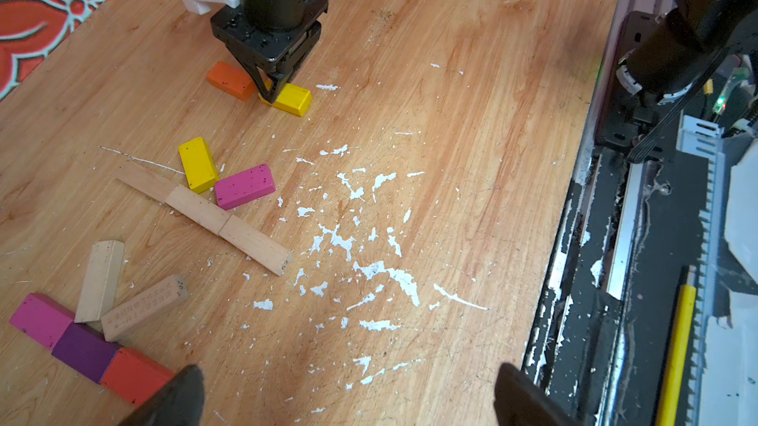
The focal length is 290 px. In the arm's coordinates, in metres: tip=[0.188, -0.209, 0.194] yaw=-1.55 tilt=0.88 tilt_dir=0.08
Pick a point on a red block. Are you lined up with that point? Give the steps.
Red block: at (135, 374)
Where the gripper would land if it went straight down: (365, 359)
Offset right in the image ≈ -0.202 m
Offset up in the image ≈ -0.011 m
Image right, in the arm's axes = (cos(yaw), sin(yaw)) = (cos(-1.55), sin(-1.55)) = (0.021, -1.000)
Image up, in the arm's axes = (-sin(yaw), cos(yaw)) = (1.000, 0.021)
Move = offset right * image right + offset up * image up = -0.202 * (0.021, -1.000) + (-0.011) * (1.000, 0.021) = (-0.015, 0.202) m
Goal = tip + move = (0.188, -0.209) + (-0.015, 0.202) = (0.173, -0.007) m
Length of the move = sqrt((-0.015)^2 + 0.202^2) = 0.203 m
Lined up (within 0.02 m)? 0.203 >= 0.02, so no
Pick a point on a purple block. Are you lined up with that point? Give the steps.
Purple block: at (83, 351)
Where the gripper would land if it went straight down: (365, 359)
Offset right in the image ≈ -0.257 m
Offset up in the image ≈ 0.007 m
Image right, in the arm's axes = (cos(yaw), sin(yaw)) = (cos(-1.55), sin(-1.55)) = (0.021, -1.000)
Image up, in the arm's axes = (-sin(yaw), cos(yaw)) = (1.000, 0.021)
Move = offset right * image right + offset up * image up = -0.257 * (0.021, -1.000) + 0.007 * (1.000, 0.021) = (0.002, 0.257) m
Goal = tip + move = (0.188, -0.209) + (0.002, 0.257) = (0.190, 0.048) m
Length of the move = sqrt(0.002^2 + 0.257^2) = 0.257 m
Lined up (within 0.02 m)? 0.257 >= 0.02, so no
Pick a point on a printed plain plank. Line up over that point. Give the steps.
Printed plain plank: at (143, 307)
Where the gripper would land if it went straight down: (365, 359)
Offset right in the image ≈ -0.208 m
Offset up in the image ≈ 0.042 m
Image right, in the arm's axes = (cos(yaw), sin(yaw)) = (cos(-1.55), sin(-1.55)) = (0.021, -1.000)
Image up, in the arm's axes = (-sin(yaw), cos(yaw)) = (1.000, 0.021)
Move = offset right * image right + offset up * image up = -0.208 * (0.021, -1.000) + 0.042 * (1.000, 0.021) = (0.038, 0.209) m
Goal = tip + move = (0.188, -0.209) + (0.038, 0.209) = (0.226, 0.000) m
Length of the move = sqrt(0.038^2 + 0.209^2) = 0.212 m
Already lined up (within 0.02 m)? 0.212 >= 0.02, so no
